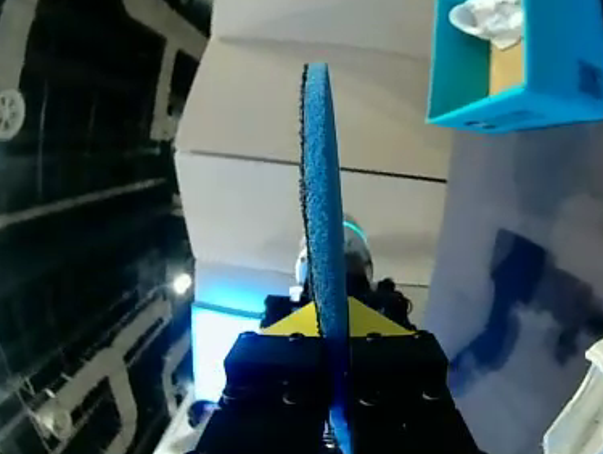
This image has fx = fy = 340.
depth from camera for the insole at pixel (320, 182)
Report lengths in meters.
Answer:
Around 0.09 metres.
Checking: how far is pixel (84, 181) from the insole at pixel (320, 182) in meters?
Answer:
Looks like 4.45 metres.
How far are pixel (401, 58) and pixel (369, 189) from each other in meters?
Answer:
Approximately 0.79 metres.
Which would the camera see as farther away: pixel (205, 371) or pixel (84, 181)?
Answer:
Pixel (84, 181) is deeper.
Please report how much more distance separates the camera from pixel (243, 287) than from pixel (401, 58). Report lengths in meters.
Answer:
The gap is 0.48 metres.
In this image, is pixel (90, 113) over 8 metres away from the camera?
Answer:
No
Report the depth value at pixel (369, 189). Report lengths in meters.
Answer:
1.64 metres from the camera.
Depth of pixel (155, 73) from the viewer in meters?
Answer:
It's about 4.29 metres away.
